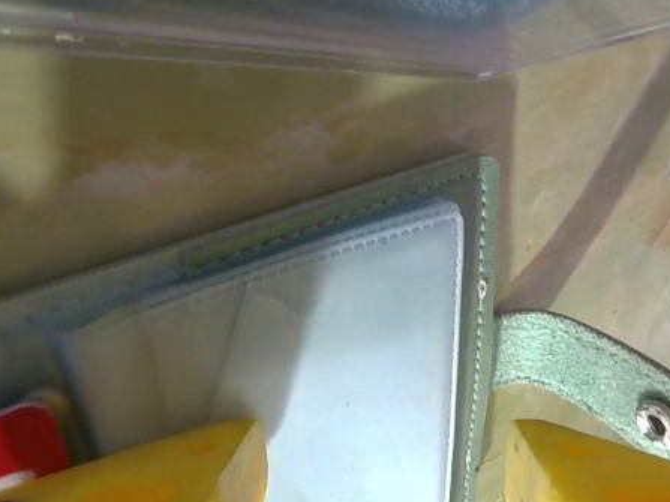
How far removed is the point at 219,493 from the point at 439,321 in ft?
0.165

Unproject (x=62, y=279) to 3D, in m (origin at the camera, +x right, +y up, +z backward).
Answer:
(-0.034, -0.003, -0.076)

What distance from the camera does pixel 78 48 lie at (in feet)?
0.215

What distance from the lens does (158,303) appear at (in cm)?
7.7

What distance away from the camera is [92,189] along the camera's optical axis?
7.3 cm

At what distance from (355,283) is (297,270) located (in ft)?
0.037

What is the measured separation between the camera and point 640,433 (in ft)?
0.381

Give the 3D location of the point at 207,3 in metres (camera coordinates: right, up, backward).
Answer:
(-0.015, 0.030, -0.071)

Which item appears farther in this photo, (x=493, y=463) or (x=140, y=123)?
(x=493, y=463)

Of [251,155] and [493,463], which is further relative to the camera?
[493,463]

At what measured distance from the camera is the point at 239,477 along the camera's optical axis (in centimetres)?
8.4

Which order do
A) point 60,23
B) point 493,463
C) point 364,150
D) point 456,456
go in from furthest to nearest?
point 493,463
point 456,456
point 364,150
point 60,23

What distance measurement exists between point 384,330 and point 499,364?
49mm

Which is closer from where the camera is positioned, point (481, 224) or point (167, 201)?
point (167, 201)

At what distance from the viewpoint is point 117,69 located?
69 millimetres

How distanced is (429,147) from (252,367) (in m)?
0.046

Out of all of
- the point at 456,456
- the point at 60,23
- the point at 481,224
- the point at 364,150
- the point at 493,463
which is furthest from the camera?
the point at 493,463

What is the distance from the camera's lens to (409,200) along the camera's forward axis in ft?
0.327

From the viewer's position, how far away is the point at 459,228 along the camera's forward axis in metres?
0.100

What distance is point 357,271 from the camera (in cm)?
9.2

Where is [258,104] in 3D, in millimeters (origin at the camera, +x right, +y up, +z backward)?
(-10, 20, -80)

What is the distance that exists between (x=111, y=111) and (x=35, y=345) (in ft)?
0.096

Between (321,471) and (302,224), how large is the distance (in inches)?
1.80
